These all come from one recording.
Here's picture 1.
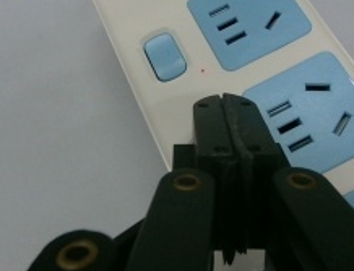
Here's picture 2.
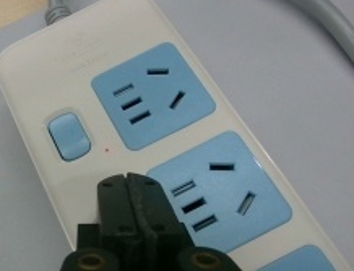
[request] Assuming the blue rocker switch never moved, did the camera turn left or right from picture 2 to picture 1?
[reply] left
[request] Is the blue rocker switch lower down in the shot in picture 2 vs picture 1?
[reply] yes
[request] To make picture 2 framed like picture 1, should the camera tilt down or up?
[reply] down
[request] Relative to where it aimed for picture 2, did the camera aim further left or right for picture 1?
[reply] left
